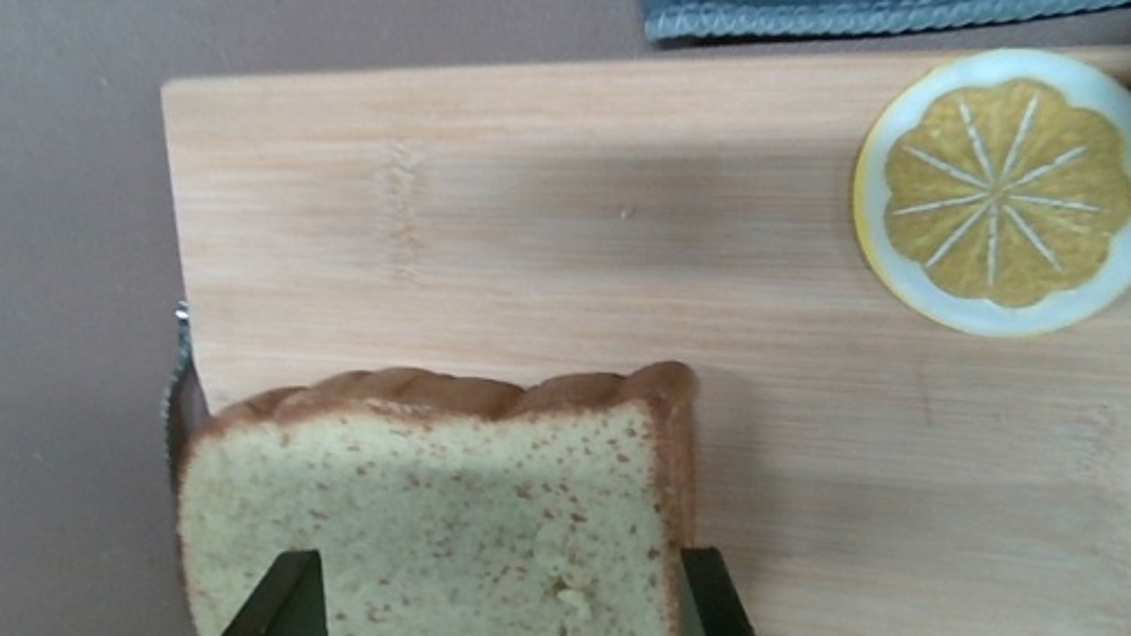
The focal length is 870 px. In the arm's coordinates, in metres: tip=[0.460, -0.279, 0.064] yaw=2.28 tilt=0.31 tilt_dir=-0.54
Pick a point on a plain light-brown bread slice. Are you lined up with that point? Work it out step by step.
Plain light-brown bread slice: at (496, 525)
Going straight down, the gripper lands at: (562, 484)
Gap right in the picture ≈ -0.017 m
Gap up in the picture ≈ -0.013 m
Picture right, in the arm's axes = (cos(yaw), sin(yaw)) = (cos(2.28), sin(2.28)) = (-0.651, 0.759)
Picture up, in the arm's axes = (-sin(yaw), cos(yaw)) = (-0.759, -0.651)
Move = gap right * picture right + gap up * picture up = -0.017 * (-0.651, 0.759) + (-0.013) * (-0.759, -0.651) = (0.021, -0.004) m
Target = tip + move = (0.460, -0.279) + (0.021, -0.004) = (0.481, -0.283) m
Distance to move = sqrt(0.021^2 + (-0.004)^2) = 0.021 m
Lined up (within 0.02 m)? 0.021 >= 0.02, so no
